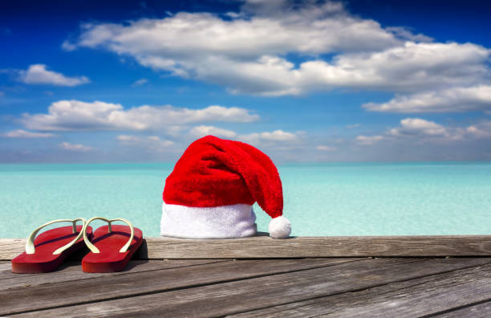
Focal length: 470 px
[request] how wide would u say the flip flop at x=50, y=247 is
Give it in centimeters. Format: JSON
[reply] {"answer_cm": 8.1}
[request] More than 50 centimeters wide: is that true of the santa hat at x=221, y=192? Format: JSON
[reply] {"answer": false}
